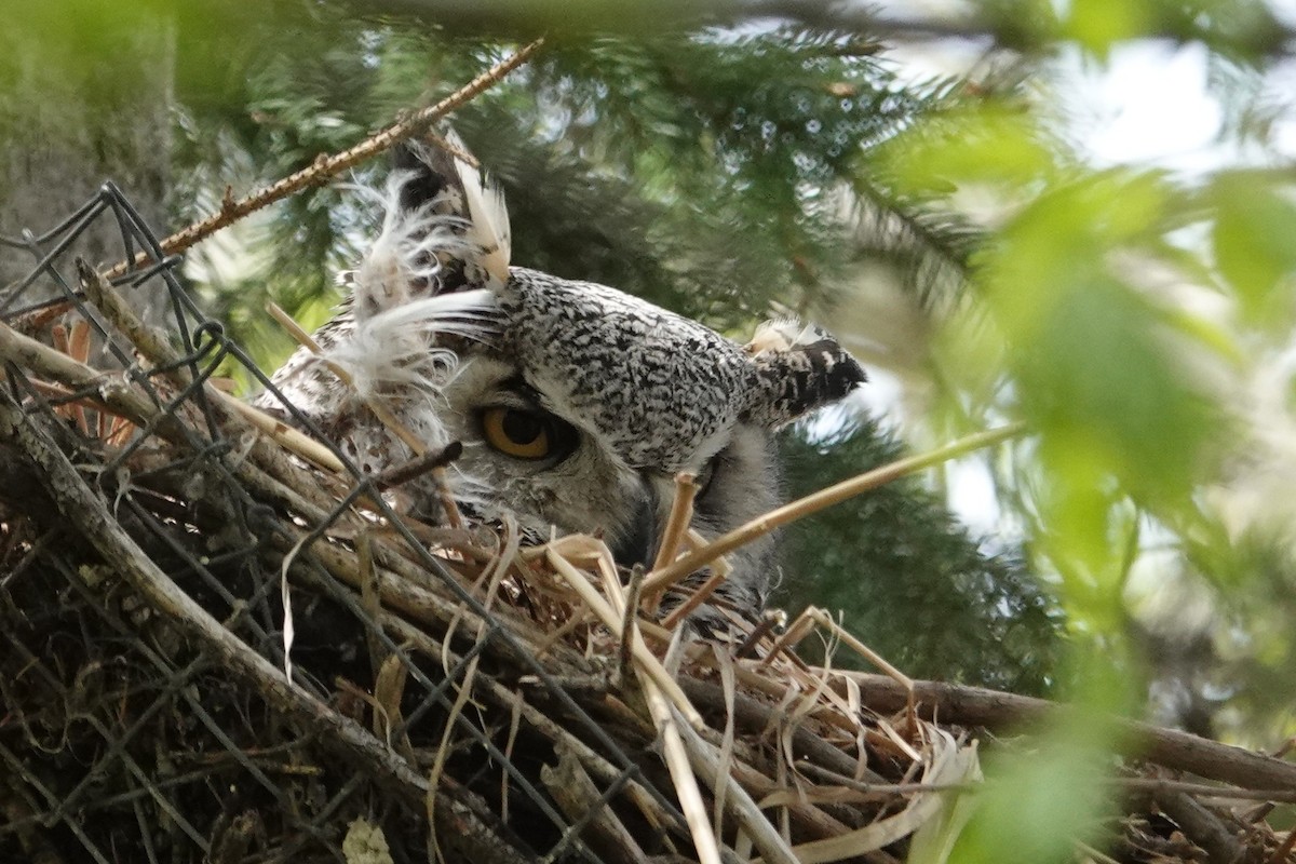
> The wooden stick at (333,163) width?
0.006 m
